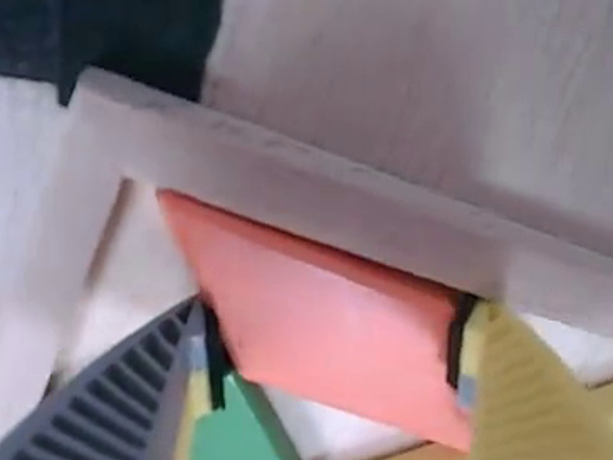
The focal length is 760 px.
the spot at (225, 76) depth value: 0.103 meters
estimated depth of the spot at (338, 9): 0.100 meters
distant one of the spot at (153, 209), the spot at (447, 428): the spot at (447, 428)
